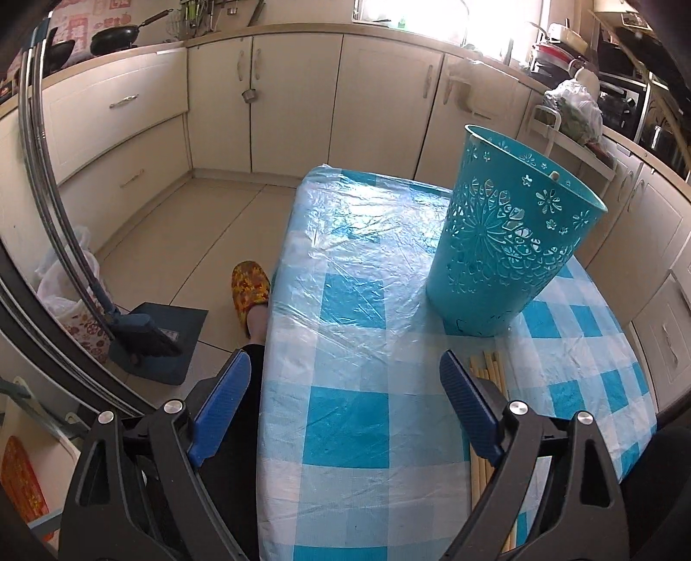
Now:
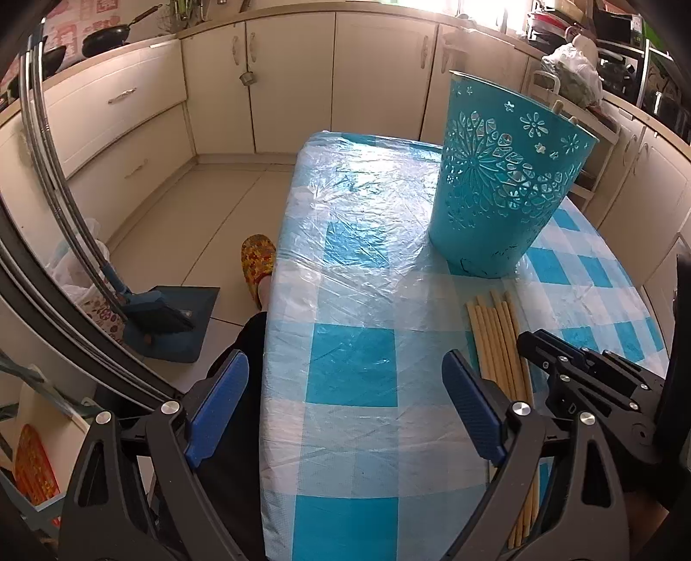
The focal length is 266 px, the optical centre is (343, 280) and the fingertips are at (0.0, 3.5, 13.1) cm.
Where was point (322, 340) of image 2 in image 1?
[318, 403]
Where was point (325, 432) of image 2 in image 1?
[320, 491]
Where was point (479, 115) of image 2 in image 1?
[493, 184]
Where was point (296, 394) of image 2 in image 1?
[293, 455]
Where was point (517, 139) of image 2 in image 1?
[529, 214]
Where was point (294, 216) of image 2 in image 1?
[291, 265]
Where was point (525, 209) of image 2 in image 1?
[527, 279]
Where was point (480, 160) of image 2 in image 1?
[489, 231]
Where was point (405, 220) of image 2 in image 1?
[403, 274]
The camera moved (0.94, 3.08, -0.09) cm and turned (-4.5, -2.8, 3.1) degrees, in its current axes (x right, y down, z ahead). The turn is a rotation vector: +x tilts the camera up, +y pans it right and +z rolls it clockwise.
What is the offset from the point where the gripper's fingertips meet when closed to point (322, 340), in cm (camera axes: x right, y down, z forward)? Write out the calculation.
Match in image 1: (318, 403)
Lens distortion: too large to triangulate
Estimated depth ≈ 17.2 cm
Right of the camera = (x - centre x) · depth / focal length = (322 - 343) · 17.2 / 266 = -1.4 cm
Down from the camera = (y - centre y) · depth / focal length = (340 - 280) · 17.2 / 266 = 3.9 cm
Offset = (right, down, depth) - fingertips = (-1.4, 3.9, 17.2) - (0.0, 3.5, 13.1) = (-1.4, 0.4, 4.1) cm
Would the fingertips close on that exact spot? no
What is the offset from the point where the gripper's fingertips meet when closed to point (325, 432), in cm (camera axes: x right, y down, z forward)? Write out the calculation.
Match in image 1: (320, 491)
Lens distortion: too large to triangulate
Estimated depth ≈ 13.2 cm
Right of the camera ≈ -1.0 cm
Down from the camera ≈ 8.5 cm
Offset = (right, down, depth) - fingertips = (-1.0, 8.5, 13.2) - (0.0, 3.5, 13.1) = (-1.0, 5.0, 0.1) cm
Would the fingertips close on that exact spot? no
